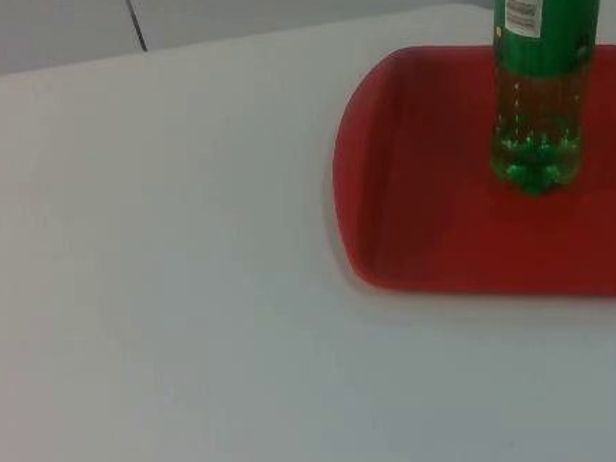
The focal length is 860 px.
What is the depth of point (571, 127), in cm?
55.0
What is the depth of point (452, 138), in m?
0.620
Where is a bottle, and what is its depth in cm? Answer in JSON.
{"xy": [546, 18], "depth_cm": 47.7}
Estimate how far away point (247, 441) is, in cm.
46.6
